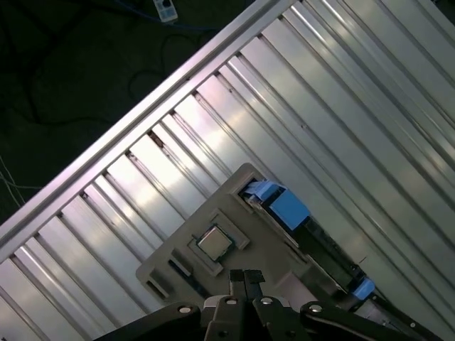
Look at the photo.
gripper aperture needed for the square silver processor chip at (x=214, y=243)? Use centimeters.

3.4 cm.

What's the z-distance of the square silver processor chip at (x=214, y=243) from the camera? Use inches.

13.8 in.

